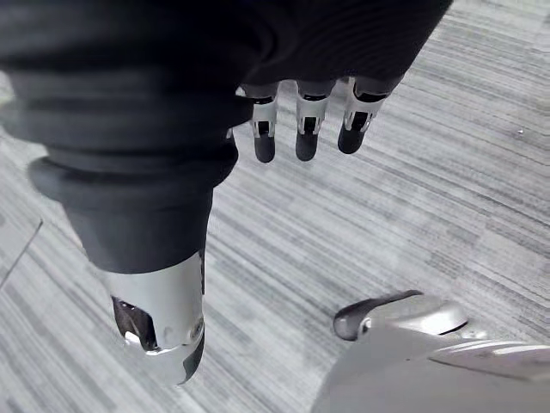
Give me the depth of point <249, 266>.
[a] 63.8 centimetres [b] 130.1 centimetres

[a]

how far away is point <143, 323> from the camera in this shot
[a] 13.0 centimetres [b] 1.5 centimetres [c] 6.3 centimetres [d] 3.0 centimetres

[c]

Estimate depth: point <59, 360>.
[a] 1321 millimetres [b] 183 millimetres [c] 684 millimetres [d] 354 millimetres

[c]

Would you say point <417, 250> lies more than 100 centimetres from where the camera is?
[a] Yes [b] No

[b]

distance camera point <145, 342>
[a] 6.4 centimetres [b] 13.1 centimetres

[a]

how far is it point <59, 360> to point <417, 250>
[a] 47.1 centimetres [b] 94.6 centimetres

[b]

